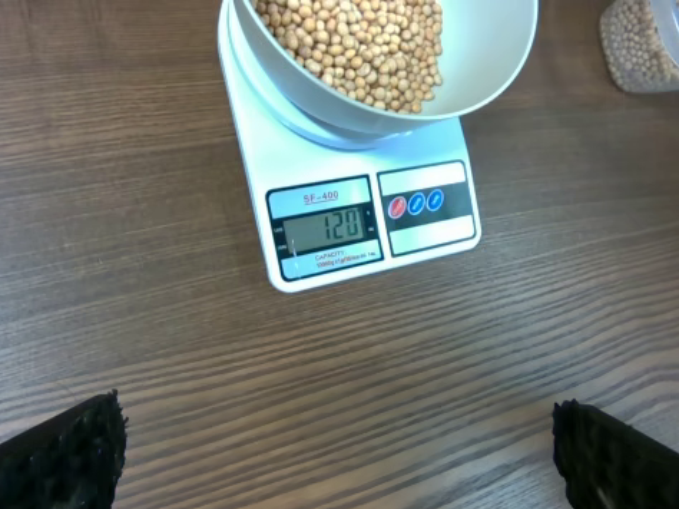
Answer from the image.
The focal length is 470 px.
In gripper-forward terms, how far away is the bowl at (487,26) from the tips?
1. 239 mm
2. 554 mm
3. 364 mm
1

From the wrist camera, does the bowl show up left or right of the gripper?
1. right
2. left
1

What lateral offset separates the scale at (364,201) from the gripper's fingertips? Answer in millimetres.
right: 8 mm

